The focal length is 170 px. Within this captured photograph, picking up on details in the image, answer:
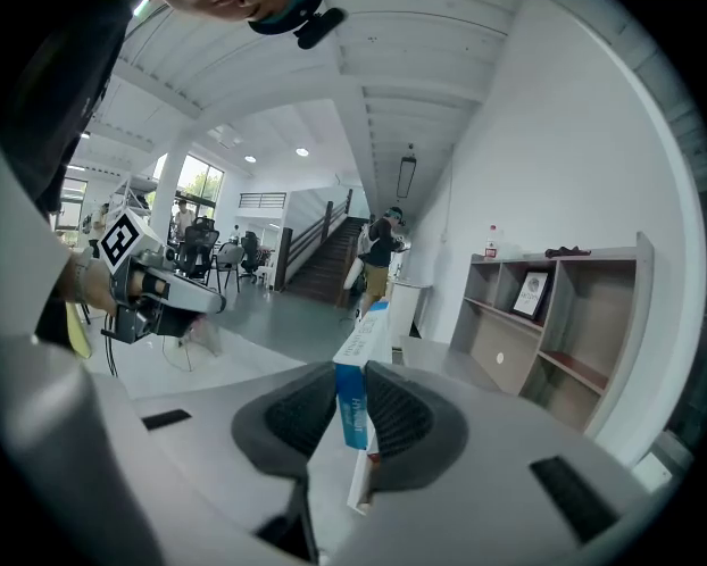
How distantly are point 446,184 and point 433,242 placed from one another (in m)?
0.841

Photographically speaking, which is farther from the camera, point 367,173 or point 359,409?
point 367,173

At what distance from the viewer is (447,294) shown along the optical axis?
4.871 feet

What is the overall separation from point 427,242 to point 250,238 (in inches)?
139.26

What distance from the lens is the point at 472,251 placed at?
1.126m

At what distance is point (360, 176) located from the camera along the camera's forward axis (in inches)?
108.29

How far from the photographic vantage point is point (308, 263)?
13.452 feet

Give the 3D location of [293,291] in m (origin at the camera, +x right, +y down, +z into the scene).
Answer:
(-1.201, 0.174, 3.332)

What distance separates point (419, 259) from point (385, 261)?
1.400m

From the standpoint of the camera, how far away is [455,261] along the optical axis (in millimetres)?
1431

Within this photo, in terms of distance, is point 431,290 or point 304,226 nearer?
point 431,290

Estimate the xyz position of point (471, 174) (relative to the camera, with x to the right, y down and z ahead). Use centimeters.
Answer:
(106.4, -97.5, 120.7)

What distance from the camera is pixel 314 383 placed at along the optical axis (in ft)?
0.266

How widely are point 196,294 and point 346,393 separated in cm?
20.2

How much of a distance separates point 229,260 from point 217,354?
4.811ft

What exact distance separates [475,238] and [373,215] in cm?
373.1

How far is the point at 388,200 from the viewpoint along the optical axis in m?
3.907

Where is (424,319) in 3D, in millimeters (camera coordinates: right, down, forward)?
(895, 468, 2048)

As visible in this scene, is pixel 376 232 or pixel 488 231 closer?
pixel 488 231

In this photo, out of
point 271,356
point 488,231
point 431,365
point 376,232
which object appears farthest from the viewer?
point 376,232

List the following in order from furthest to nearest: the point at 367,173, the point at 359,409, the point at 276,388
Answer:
the point at 367,173, the point at 359,409, the point at 276,388

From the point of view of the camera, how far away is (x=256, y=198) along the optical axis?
589.8 cm

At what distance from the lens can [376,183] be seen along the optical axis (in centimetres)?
318.9
